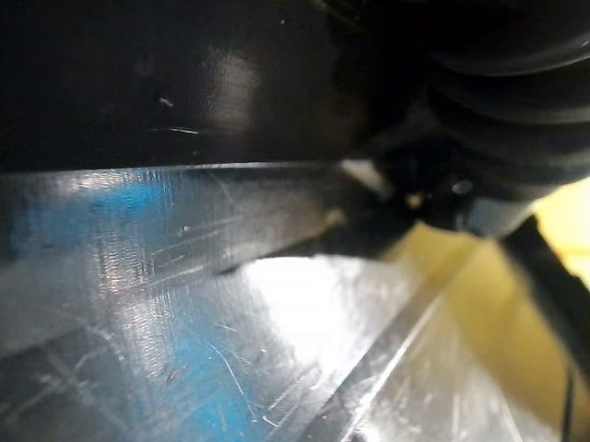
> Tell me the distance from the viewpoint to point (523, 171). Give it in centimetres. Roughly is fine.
11 centimetres
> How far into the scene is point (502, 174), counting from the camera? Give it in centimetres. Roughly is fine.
12 centimetres
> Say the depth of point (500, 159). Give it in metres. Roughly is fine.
0.11 metres
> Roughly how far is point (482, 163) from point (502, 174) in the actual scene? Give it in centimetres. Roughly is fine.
1 centimetre
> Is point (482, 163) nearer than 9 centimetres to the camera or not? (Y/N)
N
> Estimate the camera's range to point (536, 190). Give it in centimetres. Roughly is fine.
11 centimetres
